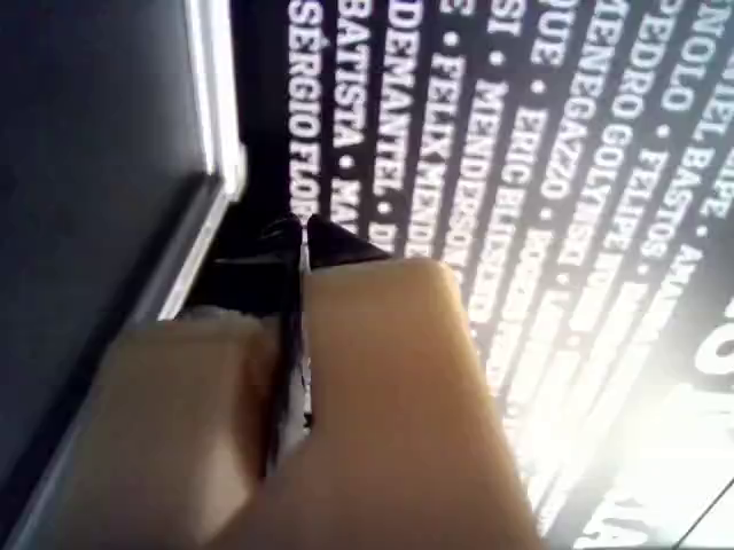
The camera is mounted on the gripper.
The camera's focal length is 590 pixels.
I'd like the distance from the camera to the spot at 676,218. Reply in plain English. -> The distance between the lens and the spot at 676,218 is 60.8 cm.
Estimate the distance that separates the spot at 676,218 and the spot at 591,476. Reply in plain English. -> The straight-line distance between the spot at 676,218 and the spot at 591,476 is 47.4 cm.
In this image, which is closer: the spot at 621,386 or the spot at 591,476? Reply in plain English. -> Of the spot at 621,386 and the spot at 591,476, nearest the camera position is the spot at 621,386.
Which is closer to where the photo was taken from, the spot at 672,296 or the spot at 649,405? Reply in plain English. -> Checking the spot at 672,296 against the spot at 649,405, the one with less depth is the spot at 672,296.
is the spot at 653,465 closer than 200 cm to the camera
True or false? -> True
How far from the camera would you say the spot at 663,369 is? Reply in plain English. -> The camera's distance to the spot at 663,369 comes out to 74.6 cm.
